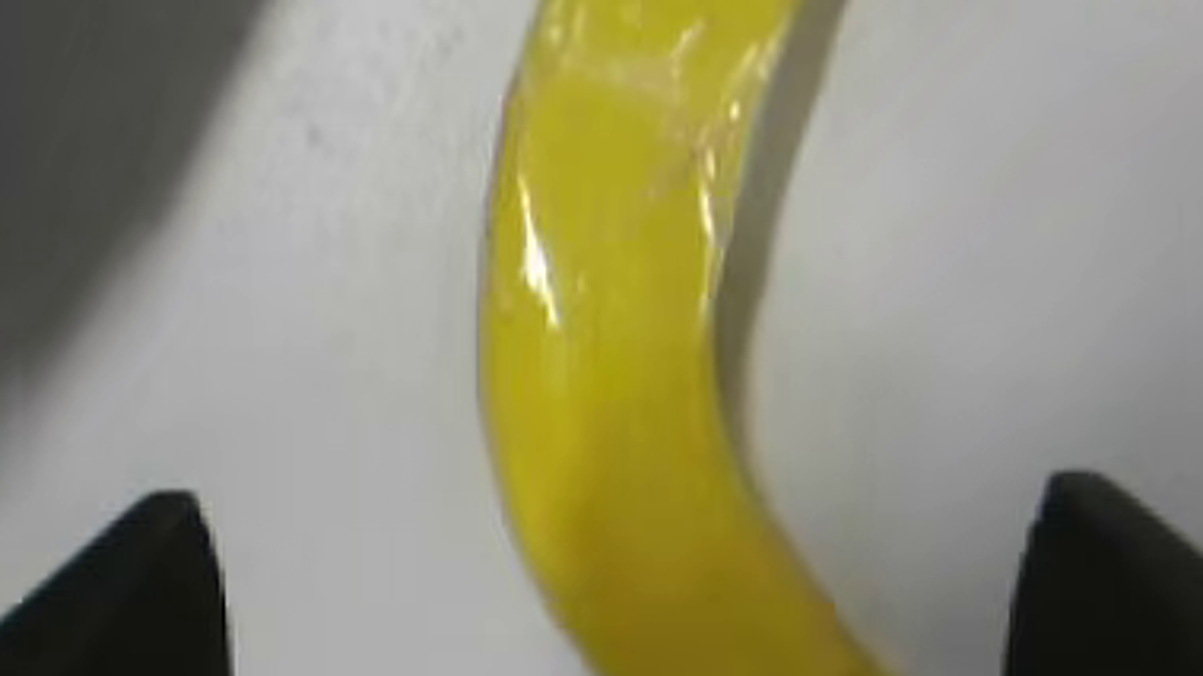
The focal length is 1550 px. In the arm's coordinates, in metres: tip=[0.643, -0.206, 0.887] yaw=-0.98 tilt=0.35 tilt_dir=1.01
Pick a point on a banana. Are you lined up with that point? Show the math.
Banana: at (633, 290)
Where the gripper would land: (705, 423)
Error right in the picture ~ -0.009 m
Error up in the picture ~ 0.017 m
Picture right, in the arm's axes = (cos(yaw), sin(yaw)) = (cos(-0.98), sin(-0.98)) = (0.557, -0.830)
Picture up, in the arm's axes = (-sin(yaw), cos(yaw)) = (0.830, 0.557)
Move = error right * picture right + error up * picture up = -0.009 * (0.557, -0.830) + 0.017 * (0.830, 0.557) = (0.009, 0.017) m
New position = tip + move = (0.643, -0.206) + (0.009, 0.017) = (0.652, -0.189) m
Length of the move = sqrt(0.009**2 + 0.017**2) = 0.019 m
Lined up (within 0.02 m)? 0.019 < 0.02, so yes
